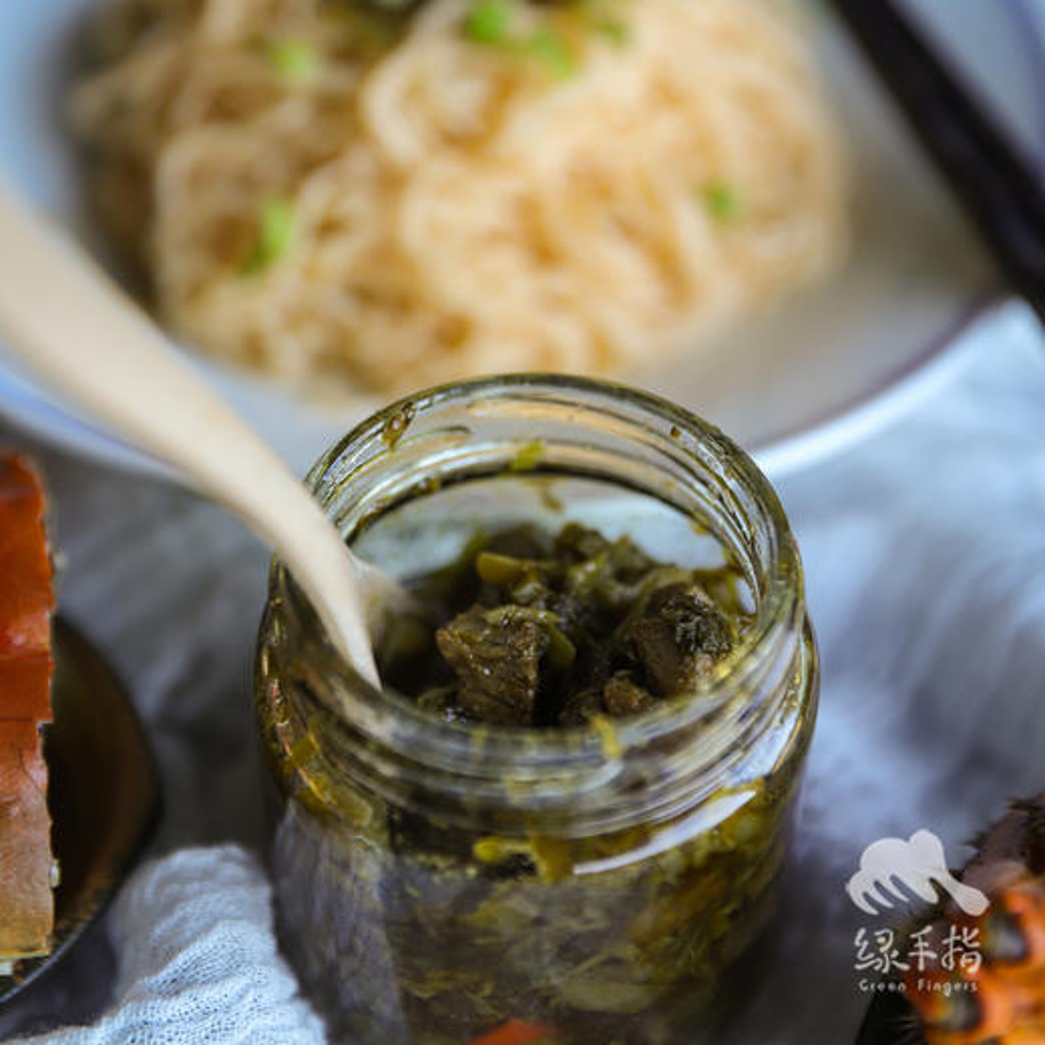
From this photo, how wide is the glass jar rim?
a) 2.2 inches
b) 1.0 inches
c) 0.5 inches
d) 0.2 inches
a

